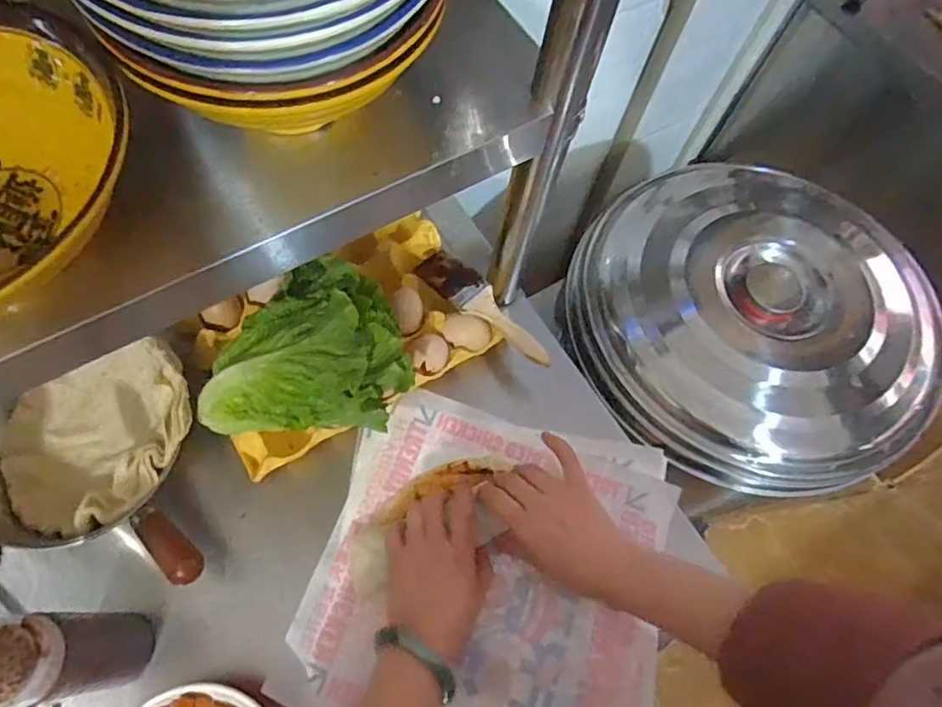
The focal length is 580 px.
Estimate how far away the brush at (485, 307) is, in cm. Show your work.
Opposite edges: (423, 259), (550, 362)
True span parallel to the image plane: about 16.1 cm
Apparent span = sqrt((550 - 423)^2 + (362 - 259)^2) = 164 px
Distance = focal length * true span / apparent span = 580 * 16.1 / 164 = 56.9 cm
